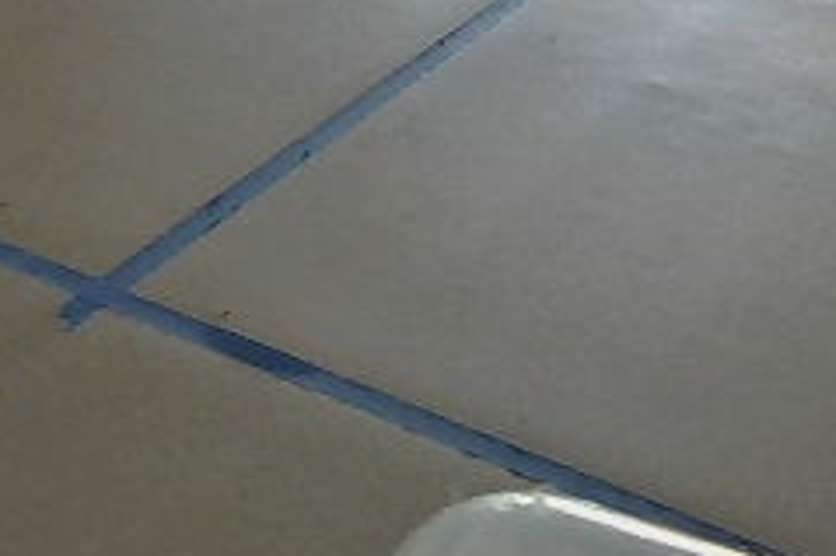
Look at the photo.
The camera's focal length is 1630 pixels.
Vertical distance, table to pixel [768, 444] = 0 mm
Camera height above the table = 286 mm
